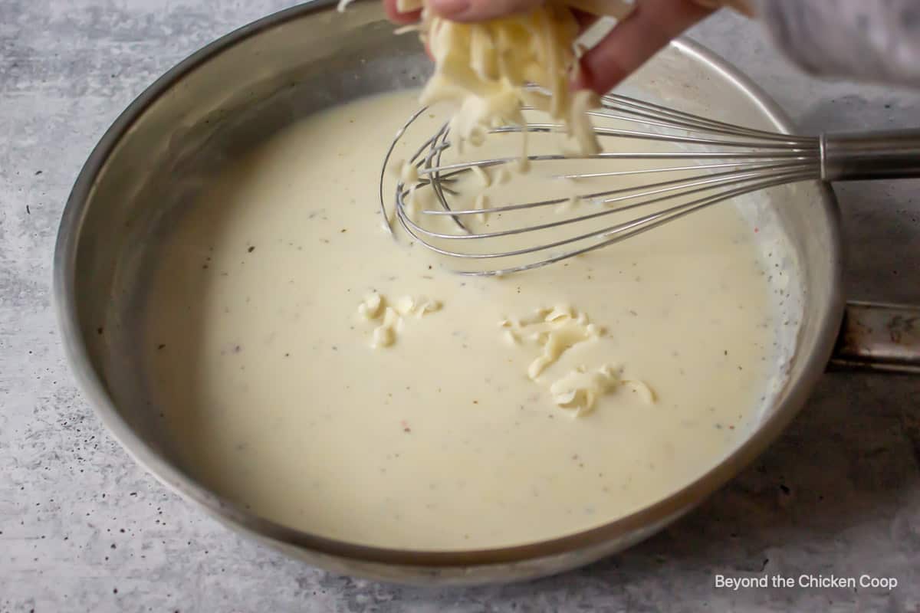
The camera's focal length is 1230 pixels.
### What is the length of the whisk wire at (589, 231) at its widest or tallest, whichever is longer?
16.2 centimeters

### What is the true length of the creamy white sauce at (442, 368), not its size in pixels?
22.1 centimeters

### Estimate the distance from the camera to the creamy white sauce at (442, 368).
43.8 centimeters

